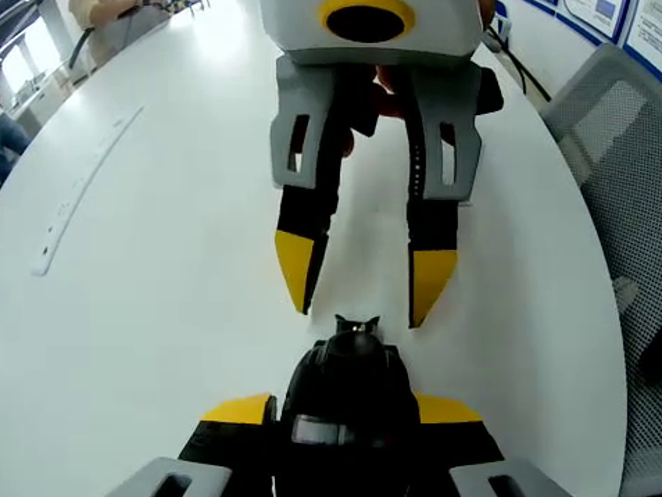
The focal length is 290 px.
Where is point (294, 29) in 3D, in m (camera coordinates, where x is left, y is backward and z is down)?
(0.013, -0.077, -0.072)

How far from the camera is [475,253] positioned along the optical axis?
0.194 m

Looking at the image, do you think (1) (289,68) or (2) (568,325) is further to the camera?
(2) (568,325)

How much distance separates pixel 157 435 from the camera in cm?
14.3

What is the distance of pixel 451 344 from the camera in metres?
0.165

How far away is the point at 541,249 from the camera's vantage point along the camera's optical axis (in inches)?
7.46

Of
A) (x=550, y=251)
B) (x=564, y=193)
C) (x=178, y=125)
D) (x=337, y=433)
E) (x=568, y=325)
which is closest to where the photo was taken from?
(x=337, y=433)

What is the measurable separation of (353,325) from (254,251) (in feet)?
0.294

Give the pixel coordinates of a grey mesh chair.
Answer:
(636, 133)

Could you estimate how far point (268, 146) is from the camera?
268 mm

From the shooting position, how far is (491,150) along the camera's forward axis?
246 mm

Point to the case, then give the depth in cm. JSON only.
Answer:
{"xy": [343, 437], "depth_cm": 7.2}

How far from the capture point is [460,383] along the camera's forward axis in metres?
0.152

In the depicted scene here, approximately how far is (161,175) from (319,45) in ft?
0.826

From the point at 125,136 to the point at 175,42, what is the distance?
496mm

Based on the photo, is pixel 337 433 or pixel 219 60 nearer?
pixel 337 433

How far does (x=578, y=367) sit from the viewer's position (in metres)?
0.141

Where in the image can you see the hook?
(358, 328)

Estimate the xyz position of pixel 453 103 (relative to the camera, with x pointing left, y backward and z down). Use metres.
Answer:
(-0.051, -0.106, -0.062)

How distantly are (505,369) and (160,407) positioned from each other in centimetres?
23.1
